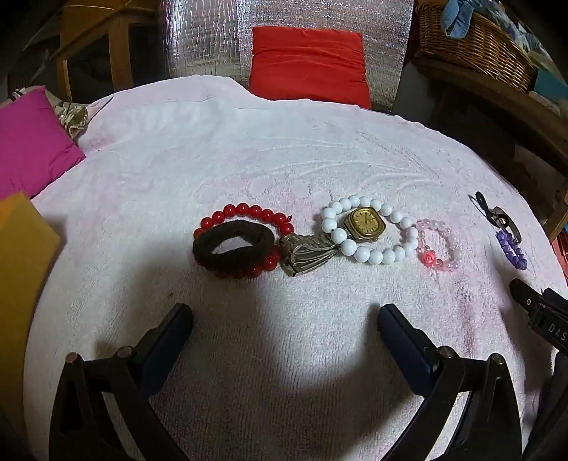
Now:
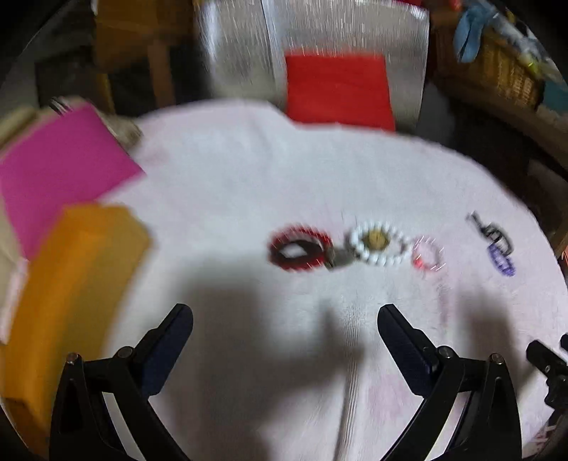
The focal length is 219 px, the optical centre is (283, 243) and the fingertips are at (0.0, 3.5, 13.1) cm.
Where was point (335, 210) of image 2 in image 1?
[300, 184]
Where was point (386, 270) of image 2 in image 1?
[384, 269]
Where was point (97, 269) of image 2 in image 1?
out of view
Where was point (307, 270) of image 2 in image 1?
[251, 275]
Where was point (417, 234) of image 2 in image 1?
[420, 217]
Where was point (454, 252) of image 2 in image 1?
[467, 241]
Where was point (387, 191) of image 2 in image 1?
[371, 161]
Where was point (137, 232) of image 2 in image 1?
[39, 227]
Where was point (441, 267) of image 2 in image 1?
[459, 263]
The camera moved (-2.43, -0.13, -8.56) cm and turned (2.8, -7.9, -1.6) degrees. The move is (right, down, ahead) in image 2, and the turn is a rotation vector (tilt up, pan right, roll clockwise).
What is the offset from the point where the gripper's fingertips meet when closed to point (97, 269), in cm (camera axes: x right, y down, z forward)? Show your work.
In image 1: out of view, so can't triangulate
Depth by eye ≈ 13.6 cm
Right of the camera ≈ -15.9 cm
Down from the camera ≈ 2.3 cm
From the fingertips = (right, down, depth) - fingertips = (-15.9, 2.3, 13.6) - (0.0, 3.5, 13.1) = (-15.9, -1.2, 0.5) cm
Between the fingers? no
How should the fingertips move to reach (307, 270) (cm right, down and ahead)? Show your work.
In image 1: (251, 275)
Lens distortion: small
With the camera's turn undone = (251, 275) rotated by (-2.8, 7.9, 1.6) degrees = (280, 285)
Disparity in x = 280 - 307 = -27 px
Pixels from centre = 280 - 283 = -3 px
Depth = (focal length × move right - pixels from centre × move ahead) / disparity = (219 × (-2.43) - (-3) × (-8.56)) / (-27) = (-532.17 - 25.68) / (-27) = -557.85 / (-27) = 20.7 cm
Right of the camera = (x - centre x) × depth / focal length = (307 - 283) × 20.7 / 219 = 2.3 cm
Down from the camera = (y - centre y) × depth / focal length = (270 - 243) × 20.7 / 219 = 2.6 cm
From the fingertips = (right, down, depth) - fingertips = (2.3, 2.6, 20.7) - (0.0, 3.5, 13.1) = (2.3, -0.9, 7.6) cm
Between the fingers? no
